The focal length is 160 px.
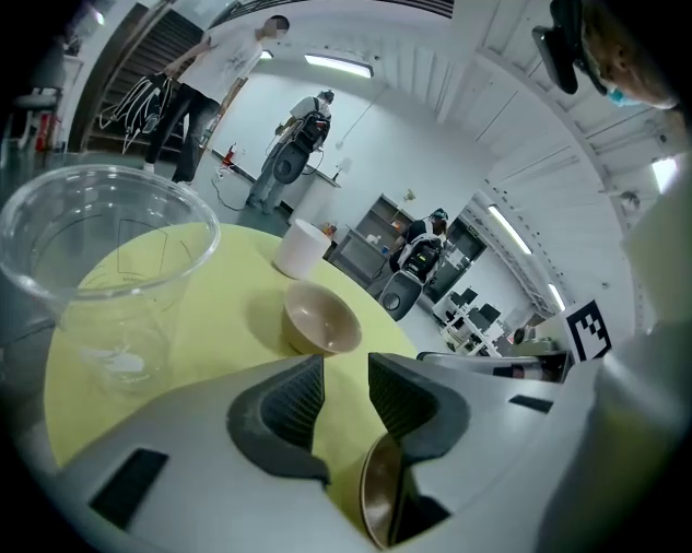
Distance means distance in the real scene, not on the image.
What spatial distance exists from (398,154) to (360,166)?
1.764 feet

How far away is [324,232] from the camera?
2.181 m

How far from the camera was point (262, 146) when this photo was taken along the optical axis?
89.20 inches

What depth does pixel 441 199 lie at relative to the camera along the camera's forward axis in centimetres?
183.8

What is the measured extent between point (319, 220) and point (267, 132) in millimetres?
1997

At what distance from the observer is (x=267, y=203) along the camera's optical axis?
1700 mm

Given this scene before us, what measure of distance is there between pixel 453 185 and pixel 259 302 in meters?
2.482

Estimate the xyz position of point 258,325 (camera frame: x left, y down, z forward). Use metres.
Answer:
(0.103, 0.058, 0.178)

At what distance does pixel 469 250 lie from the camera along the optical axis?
381.0cm

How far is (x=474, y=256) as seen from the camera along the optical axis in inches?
149.64

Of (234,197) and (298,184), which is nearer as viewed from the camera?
(234,197)

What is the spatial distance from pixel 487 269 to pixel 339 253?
4.112 m

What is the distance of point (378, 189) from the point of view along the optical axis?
78.62 inches

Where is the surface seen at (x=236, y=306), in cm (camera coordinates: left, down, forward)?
(13.1, 3.6, 17.5)

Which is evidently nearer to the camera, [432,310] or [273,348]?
[273,348]

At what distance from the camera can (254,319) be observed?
17.9 centimetres

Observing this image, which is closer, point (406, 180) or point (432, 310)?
point (406, 180)

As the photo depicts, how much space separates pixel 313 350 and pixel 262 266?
183mm

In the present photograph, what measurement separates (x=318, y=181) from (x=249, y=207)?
2.746 feet

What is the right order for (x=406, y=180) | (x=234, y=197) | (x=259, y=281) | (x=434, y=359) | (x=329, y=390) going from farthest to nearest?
(x=406, y=180)
(x=234, y=197)
(x=259, y=281)
(x=329, y=390)
(x=434, y=359)

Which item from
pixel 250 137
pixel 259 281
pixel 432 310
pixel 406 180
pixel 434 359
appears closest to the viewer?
pixel 434 359

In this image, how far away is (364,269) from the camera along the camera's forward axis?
87.33 inches

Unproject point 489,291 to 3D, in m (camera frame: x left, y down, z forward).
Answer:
(-3.956, 0.412, 3.709)
